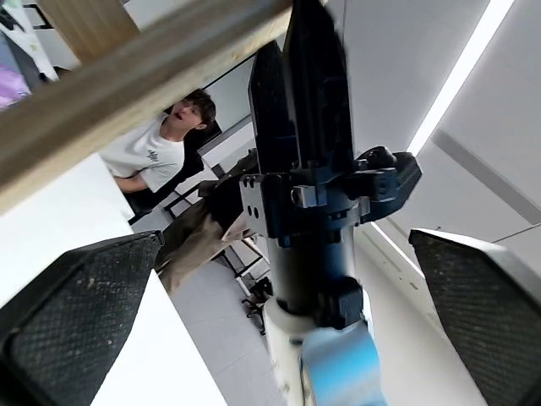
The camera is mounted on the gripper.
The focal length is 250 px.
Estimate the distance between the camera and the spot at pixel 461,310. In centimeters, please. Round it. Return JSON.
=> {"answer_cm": 7}
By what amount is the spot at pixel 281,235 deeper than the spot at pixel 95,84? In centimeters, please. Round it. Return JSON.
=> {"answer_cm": 4}
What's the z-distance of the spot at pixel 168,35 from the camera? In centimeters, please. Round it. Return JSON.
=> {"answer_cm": 8}
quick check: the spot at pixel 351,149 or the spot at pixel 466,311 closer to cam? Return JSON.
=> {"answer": "spot at pixel 466,311"}
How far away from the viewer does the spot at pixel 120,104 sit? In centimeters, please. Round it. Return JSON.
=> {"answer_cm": 8}
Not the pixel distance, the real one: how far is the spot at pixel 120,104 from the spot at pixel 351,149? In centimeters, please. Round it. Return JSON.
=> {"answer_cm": 8}
